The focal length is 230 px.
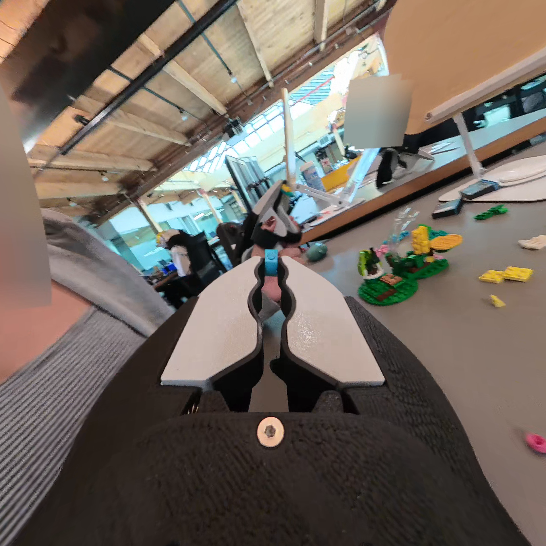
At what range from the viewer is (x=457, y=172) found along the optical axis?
0.558 metres

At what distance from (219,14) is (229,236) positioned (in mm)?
3671

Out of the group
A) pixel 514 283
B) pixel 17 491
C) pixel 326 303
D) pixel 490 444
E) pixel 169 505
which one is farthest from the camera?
pixel 514 283

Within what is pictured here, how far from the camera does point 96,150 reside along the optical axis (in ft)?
14.844

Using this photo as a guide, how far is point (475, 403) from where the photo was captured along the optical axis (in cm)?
14.6

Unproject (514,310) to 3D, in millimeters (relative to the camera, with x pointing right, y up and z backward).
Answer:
(198, -31, -188)

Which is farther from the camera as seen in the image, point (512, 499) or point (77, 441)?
point (512, 499)

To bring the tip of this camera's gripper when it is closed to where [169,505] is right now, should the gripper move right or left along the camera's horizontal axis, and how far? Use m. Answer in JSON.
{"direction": "left", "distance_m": 0.018}

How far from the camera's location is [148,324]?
0.328m

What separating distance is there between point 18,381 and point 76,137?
454.0 centimetres

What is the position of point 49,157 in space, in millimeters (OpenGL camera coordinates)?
(-3499, 1802, -3579)

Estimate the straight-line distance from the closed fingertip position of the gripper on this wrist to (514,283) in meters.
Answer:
0.233

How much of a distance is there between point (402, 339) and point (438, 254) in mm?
165

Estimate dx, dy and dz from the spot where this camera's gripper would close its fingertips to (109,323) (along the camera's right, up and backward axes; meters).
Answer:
(-0.201, -0.070, -0.137)

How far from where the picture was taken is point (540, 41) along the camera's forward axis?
0.301 metres

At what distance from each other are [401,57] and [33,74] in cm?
283.5

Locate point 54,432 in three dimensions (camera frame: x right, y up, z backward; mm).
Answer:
(-173, -127, -181)

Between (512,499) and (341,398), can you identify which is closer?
(341,398)

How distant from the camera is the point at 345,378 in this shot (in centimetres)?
6.4

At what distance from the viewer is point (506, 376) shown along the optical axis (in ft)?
0.493

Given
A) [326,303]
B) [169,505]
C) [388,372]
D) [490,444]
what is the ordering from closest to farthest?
[169,505] < [388,372] < [326,303] < [490,444]

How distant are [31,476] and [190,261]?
2439 mm

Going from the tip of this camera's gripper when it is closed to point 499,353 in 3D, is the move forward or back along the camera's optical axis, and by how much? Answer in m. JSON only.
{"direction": "forward", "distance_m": 0.020}

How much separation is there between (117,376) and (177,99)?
5759mm

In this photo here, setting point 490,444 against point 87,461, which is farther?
point 490,444

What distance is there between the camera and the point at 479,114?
220.7 centimetres

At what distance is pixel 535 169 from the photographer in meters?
0.370
